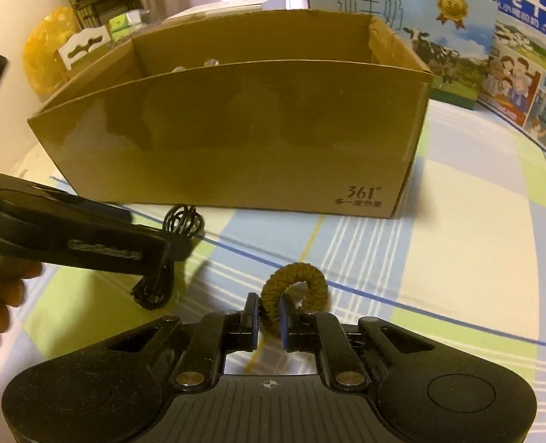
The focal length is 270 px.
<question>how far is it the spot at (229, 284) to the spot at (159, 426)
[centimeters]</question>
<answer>15.3 cm.</answer>
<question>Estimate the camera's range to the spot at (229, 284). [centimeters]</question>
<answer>19.1 cm.</answer>
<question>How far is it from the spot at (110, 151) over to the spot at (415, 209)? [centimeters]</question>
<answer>26.3 cm.</answer>
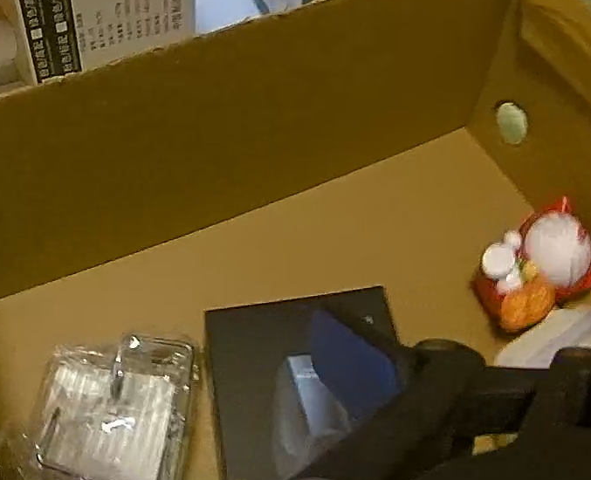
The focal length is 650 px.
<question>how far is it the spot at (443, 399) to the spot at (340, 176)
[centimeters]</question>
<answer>28.1 cm.</answer>
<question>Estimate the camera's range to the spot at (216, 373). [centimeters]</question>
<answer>24.8 cm.</answer>
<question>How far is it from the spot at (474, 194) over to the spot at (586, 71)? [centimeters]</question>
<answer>10.5 cm.</answer>
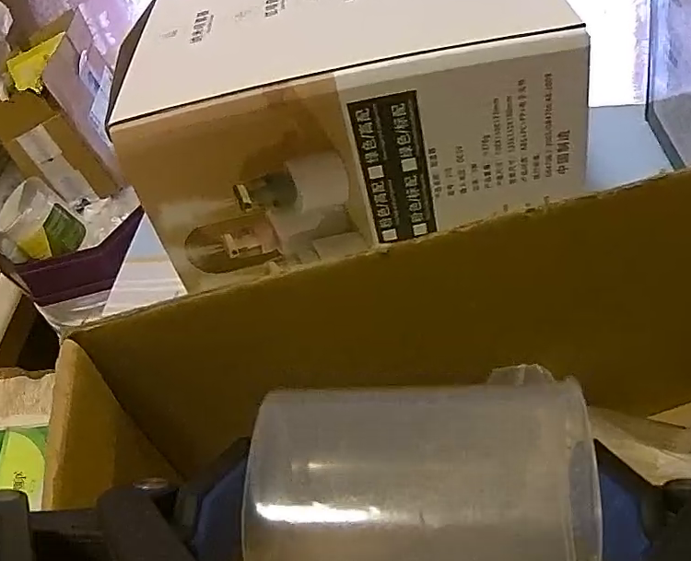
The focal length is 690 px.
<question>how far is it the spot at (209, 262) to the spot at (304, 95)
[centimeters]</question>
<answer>8.6 cm.</answer>
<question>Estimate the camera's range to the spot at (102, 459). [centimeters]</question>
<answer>15.9 cm.</answer>
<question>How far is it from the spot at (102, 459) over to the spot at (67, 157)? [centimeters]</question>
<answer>69.1 cm.</answer>
